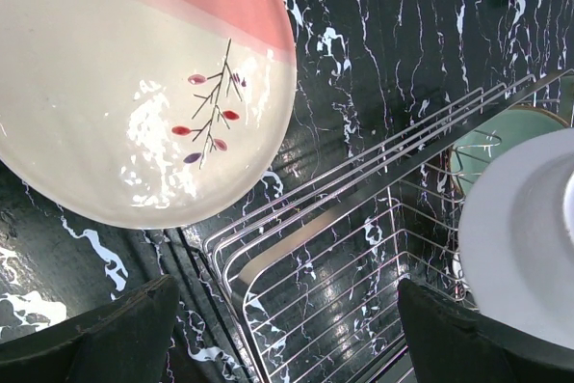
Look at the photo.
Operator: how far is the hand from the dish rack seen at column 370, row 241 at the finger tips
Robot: Around 291 mm
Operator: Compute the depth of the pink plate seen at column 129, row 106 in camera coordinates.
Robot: Around 238 mm
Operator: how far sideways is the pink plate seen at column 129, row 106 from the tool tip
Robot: Left 104 mm
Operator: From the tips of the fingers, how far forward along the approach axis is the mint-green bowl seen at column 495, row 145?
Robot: Around 250 mm
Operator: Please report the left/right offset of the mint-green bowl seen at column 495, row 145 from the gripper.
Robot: Right 215 mm
